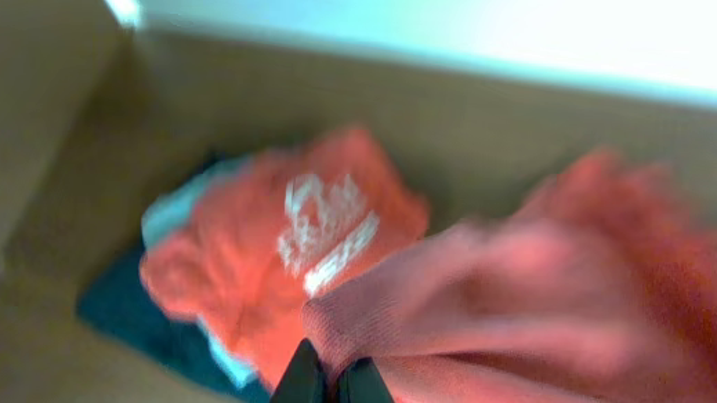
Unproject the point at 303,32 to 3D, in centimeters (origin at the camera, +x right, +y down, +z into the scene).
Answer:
(-8.2, -25.0, 65.8)

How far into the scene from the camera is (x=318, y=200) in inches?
16.53

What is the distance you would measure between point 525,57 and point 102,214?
0.585 metres

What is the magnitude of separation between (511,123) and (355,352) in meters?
0.540

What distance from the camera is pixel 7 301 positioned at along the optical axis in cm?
51.8

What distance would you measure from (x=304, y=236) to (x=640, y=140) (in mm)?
426

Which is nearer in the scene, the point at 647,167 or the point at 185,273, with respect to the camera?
the point at 185,273

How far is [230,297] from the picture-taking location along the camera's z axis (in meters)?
0.400

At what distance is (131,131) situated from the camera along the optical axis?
0.607 metres

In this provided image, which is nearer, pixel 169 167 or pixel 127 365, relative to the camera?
pixel 127 365

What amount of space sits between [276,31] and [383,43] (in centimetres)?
16.1

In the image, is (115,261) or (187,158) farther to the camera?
(187,158)

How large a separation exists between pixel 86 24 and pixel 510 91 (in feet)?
1.937

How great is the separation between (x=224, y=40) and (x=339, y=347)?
26.22 inches

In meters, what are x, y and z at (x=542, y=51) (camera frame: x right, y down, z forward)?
(0.234, -0.191, 0.582)

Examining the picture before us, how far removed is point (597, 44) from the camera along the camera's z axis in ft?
1.806

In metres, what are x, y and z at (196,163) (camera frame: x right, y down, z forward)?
(-0.212, -0.050, 0.579)

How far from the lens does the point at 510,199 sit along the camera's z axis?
0.532m

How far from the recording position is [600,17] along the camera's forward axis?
20.24 inches

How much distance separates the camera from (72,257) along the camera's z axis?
53.6cm

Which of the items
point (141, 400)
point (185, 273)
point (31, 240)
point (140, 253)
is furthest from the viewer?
point (31, 240)

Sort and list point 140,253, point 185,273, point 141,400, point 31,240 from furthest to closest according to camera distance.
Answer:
point 31,240, point 140,253, point 141,400, point 185,273

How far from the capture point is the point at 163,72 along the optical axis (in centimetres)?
64.6
